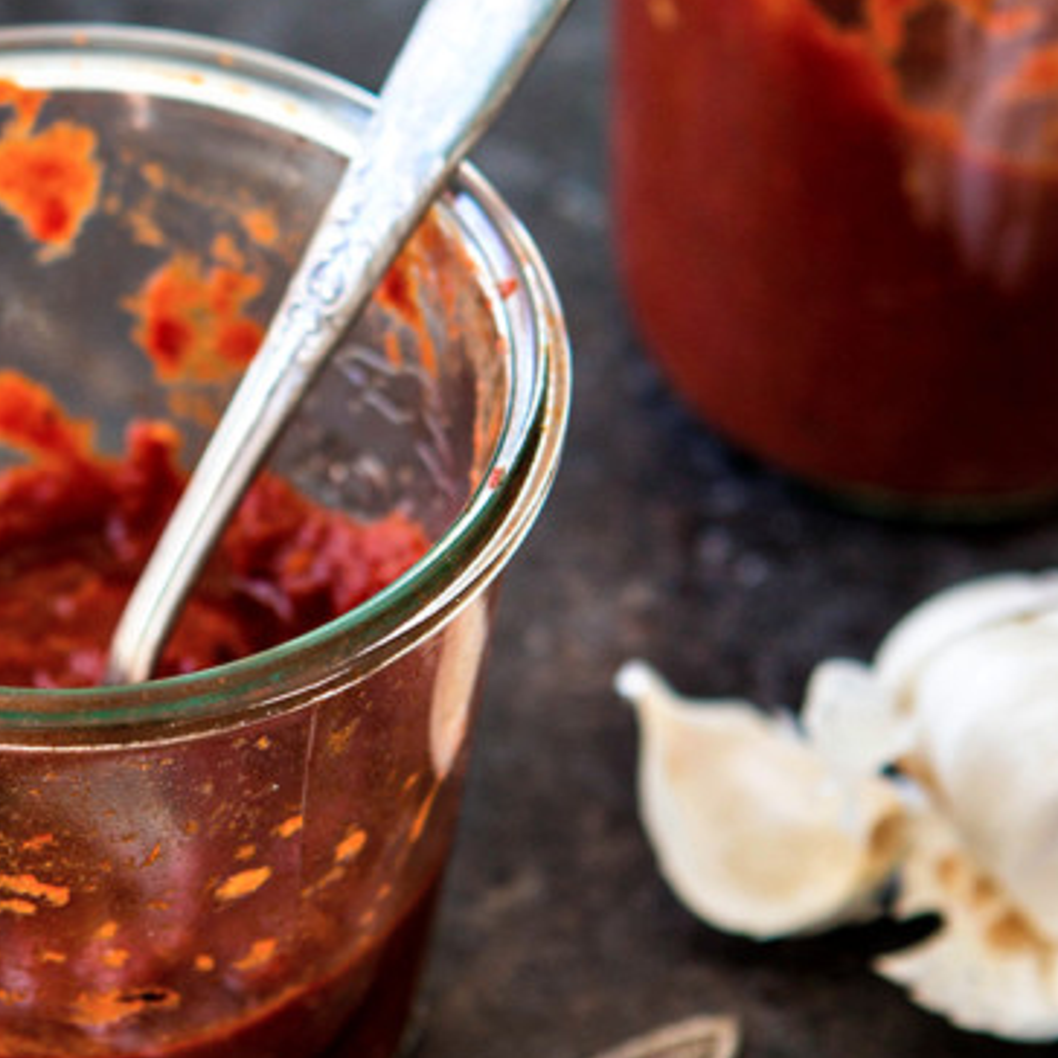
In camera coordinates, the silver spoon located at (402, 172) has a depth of 31 cm.
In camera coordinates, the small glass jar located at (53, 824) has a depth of 30 cm.
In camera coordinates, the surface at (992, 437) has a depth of 38 cm.
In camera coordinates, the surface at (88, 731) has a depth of 29 cm.
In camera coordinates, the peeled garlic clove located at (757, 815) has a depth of 35 cm.
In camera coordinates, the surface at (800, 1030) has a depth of 35 cm.
